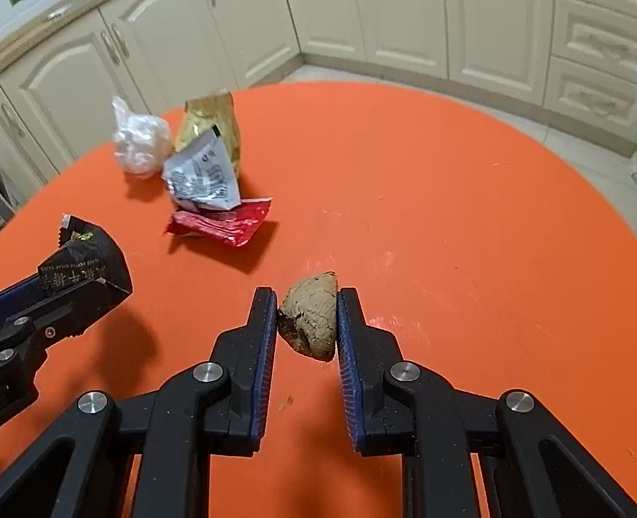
**Question:** I want to know how far the spot at pixel (376, 383) is from the camera. Measure in millimetres. No need to be exact.
**Answer:** 80

**Question:** What's the distance to the spot at pixel (301, 228) from the camera position (millimetres)? No need to be exact.
**Answer:** 226

**Question:** From the camera's point of view, is the spot at pixel (465, 319) more than 300 millimetres away?
**Answer:** No.

